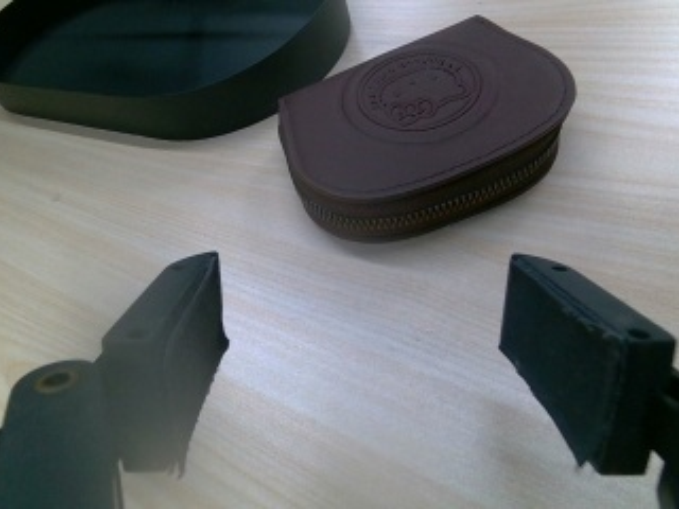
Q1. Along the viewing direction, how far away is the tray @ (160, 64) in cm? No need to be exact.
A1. 29 cm

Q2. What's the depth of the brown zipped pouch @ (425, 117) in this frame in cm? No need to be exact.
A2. 17 cm

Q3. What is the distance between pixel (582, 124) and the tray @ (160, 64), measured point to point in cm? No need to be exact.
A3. 25 cm

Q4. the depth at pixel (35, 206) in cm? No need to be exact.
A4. 24 cm

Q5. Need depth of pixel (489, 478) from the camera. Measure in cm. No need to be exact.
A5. 13 cm

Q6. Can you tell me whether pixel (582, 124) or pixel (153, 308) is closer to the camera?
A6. Pixel (153, 308)

